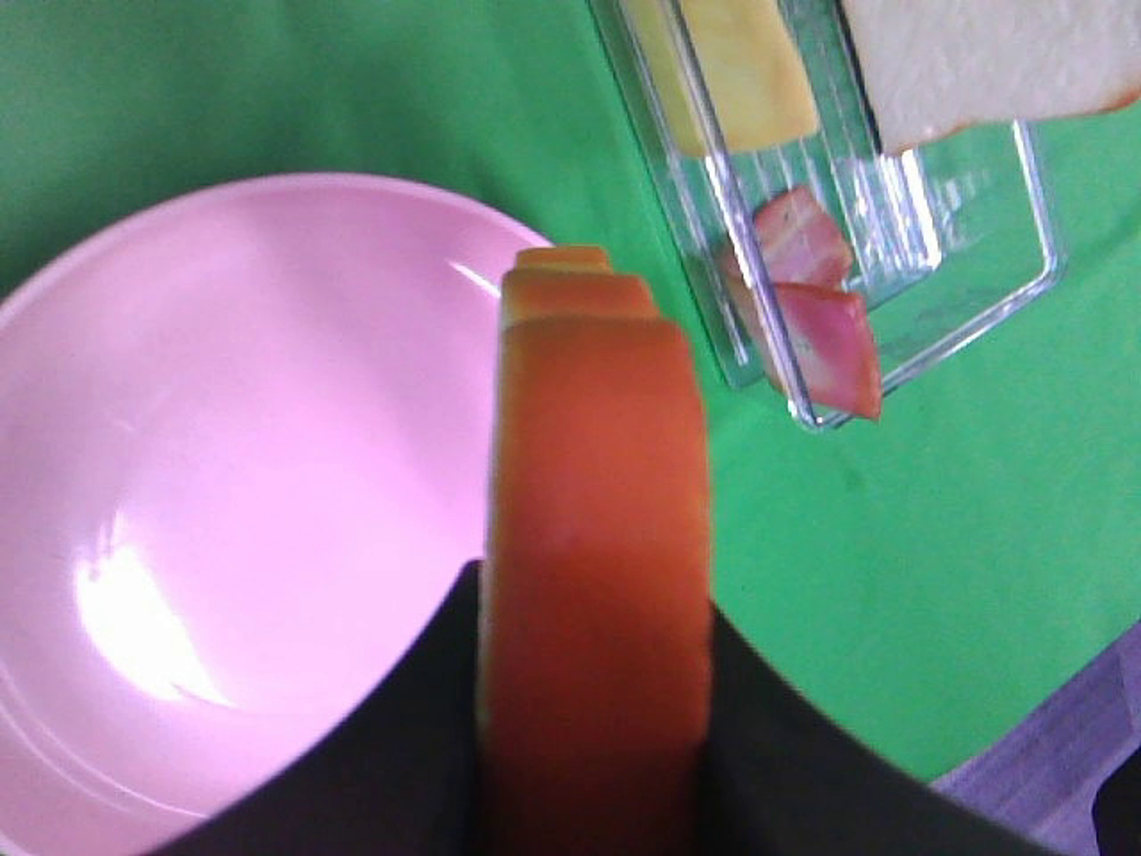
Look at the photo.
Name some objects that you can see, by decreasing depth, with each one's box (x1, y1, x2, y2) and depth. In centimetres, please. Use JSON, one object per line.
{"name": "clear plastic container", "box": [592, 0, 1064, 430], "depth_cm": 36.4}
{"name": "pink plate", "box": [0, 175, 546, 856], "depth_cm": 24.0}
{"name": "yellow cheese slice", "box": [624, 0, 818, 157], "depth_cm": 23.2}

